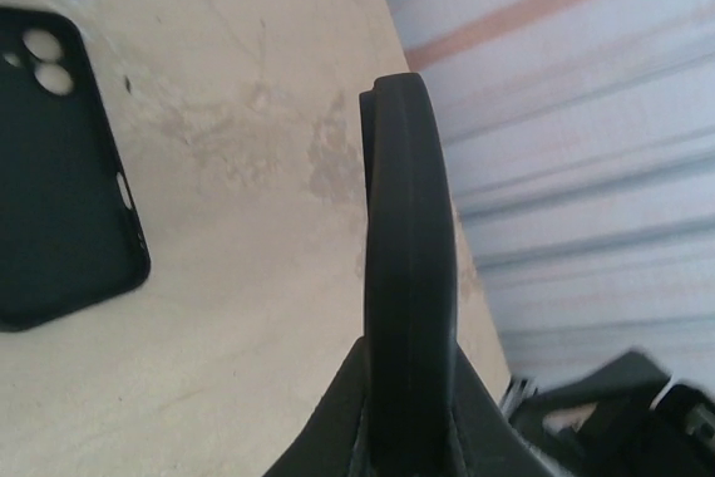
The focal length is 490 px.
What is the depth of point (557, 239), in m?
0.628
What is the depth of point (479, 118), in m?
0.637
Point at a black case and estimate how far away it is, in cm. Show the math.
Location: (73, 251)
Edge pixels: (75, 26), (75, 310)
Size in the image = 310 - 26 = 284 px
Actual size: about 14.8 cm
Depth = focal length * actual size / size in the image = 490 * 14.8 / 284 = 25.5 cm
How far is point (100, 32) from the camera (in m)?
0.278
